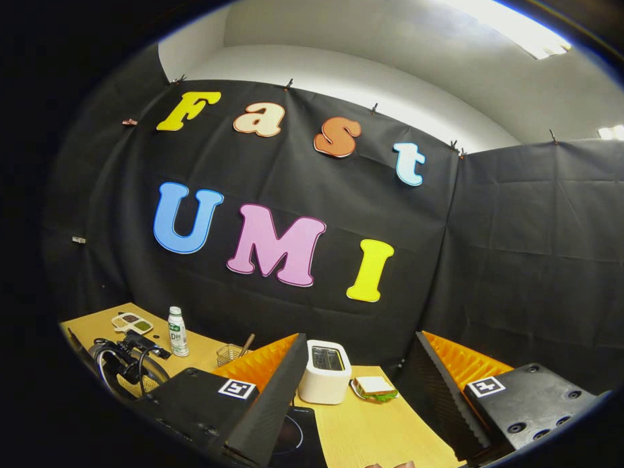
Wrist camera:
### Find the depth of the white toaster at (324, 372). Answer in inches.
17.0 in, roughly.

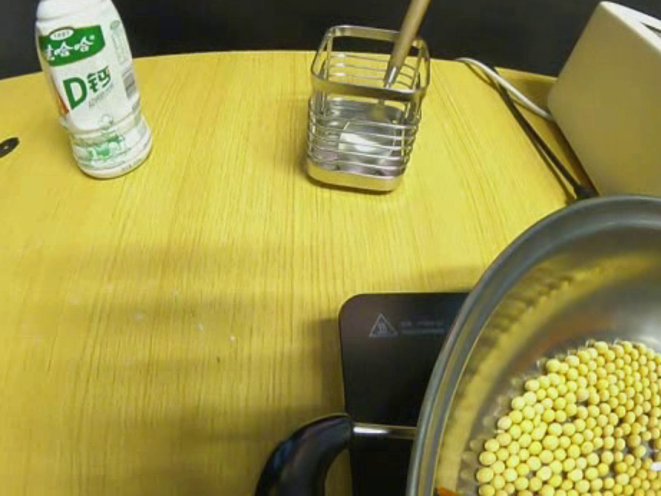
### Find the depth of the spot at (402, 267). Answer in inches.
11.5 in, roughly.

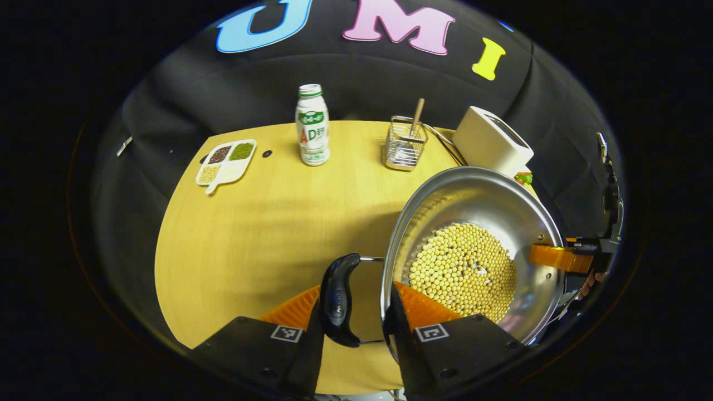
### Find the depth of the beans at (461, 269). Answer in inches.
7.0 in, roughly.

